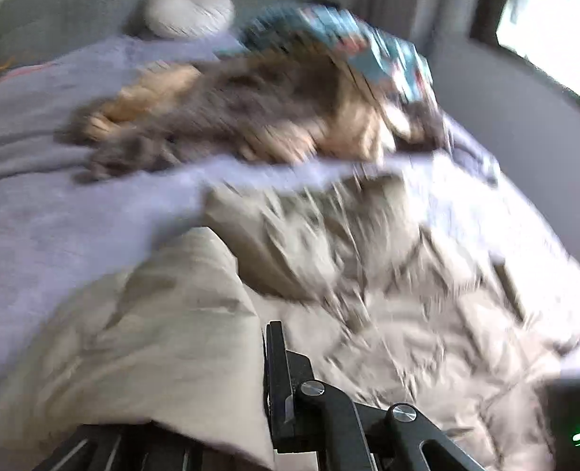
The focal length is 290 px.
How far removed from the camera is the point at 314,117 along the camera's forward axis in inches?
17.97

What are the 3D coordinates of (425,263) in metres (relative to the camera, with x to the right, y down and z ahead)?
(0.154, 0.030, 0.304)

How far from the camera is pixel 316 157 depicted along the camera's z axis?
0.494 m

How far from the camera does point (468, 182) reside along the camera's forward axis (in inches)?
21.16

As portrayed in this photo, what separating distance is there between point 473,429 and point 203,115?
1.669ft

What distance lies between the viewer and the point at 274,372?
3.40 inches

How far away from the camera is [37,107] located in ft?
1.555

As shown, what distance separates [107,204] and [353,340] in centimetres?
32.4

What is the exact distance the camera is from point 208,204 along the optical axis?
0.901 ft

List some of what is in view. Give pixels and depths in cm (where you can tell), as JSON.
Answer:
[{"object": "round white cushion", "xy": [189, 10], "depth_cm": 87.1}, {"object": "large beige quilted puffer jacket", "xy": [400, 311], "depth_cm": 27.3}, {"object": "window", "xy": [561, 27]}]

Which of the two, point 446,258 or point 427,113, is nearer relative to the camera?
point 446,258

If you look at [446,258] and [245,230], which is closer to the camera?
[245,230]

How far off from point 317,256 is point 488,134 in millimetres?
1171

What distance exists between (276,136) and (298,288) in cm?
27.5

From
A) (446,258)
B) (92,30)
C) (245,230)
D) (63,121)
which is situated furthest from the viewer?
(92,30)

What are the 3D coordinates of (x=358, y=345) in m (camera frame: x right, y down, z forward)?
(0.062, 0.096, 0.238)

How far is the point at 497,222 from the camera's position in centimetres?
45.8

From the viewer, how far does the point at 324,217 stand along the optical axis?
11.42 inches
